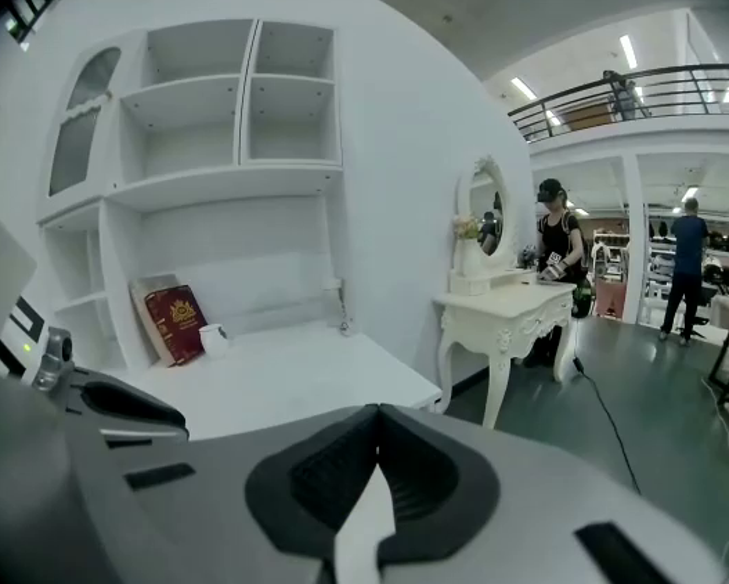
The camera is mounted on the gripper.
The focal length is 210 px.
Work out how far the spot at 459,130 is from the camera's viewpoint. Approx. 105.0 cm
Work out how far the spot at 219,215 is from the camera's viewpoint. Approx. 66.4 cm
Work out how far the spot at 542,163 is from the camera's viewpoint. Approx. 260.7 cm
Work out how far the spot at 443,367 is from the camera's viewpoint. Approx. 114.6 cm
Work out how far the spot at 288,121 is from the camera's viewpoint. Approx. 69.0 cm
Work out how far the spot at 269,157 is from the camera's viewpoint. Approx. 69.4 cm
